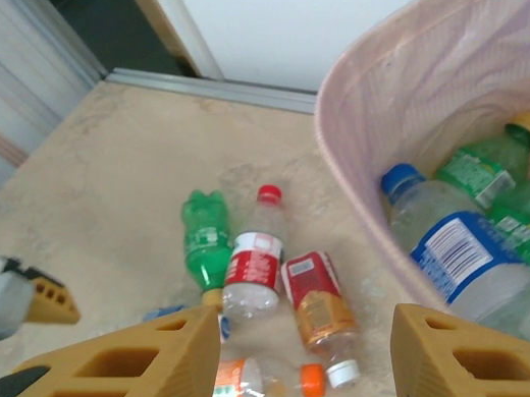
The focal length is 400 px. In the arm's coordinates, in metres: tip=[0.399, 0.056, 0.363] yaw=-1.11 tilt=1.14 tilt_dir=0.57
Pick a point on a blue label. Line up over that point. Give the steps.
Blue label: at (459, 252)
Spot straight below the gripper: below the image
Gap right in the image ~ 0.059 m
Gap up in the image ~ 0.076 m
Image right, in the arm's axes = (cos(yaw), sin(yaw)) = (cos(-1.11), sin(-1.11)) = (0.445, -0.896)
Image up, in the arm's axes = (-sin(yaw), cos(yaw)) = (0.896, 0.445)
Move = gap right * image right + gap up * image up = 0.059 * (0.445, -0.896) + 0.076 * (0.896, 0.445) = (0.094, -0.019) m
Target = tip + move = (0.399, 0.056) + (0.094, -0.019) = (0.493, 0.037) m
Length of the move = sqrt(0.094**2 + (-0.019)**2) = 0.096 m
Lined up to begin with (within 0.02 m)? 0.096 >= 0.02, so no
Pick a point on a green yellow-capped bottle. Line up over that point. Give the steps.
Green yellow-capped bottle: at (486, 169)
Spot straight below the gripper: below the image
Gap right in the image ~ 0.100 m
Gap up in the image ~ 0.161 m
Image right, in the arm's axes = (cos(yaw), sin(yaw)) = (cos(-1.11), sin(-1.11)) = (0.445, -0.896)
Image up, in the arm's axes = (-sin(yaw), cos(yaw)) = (0.896, 0.445)
Move = gap right * image right + gap up * image up = 0.100 * (0.445, -0.896) + 0.161 * (0.896, 0.445) = (0.189, -0.018) m
Target = tip + move = (0.399, 0.056) + (0.189, -0.018) = (0.588, 0.038) m
Length of the move = sqrt(0.189**2 + (-0.018)**2) = 0.190 m
Lined up to begin with (within 0.02 m)? 0.190 >= 0.02, so no
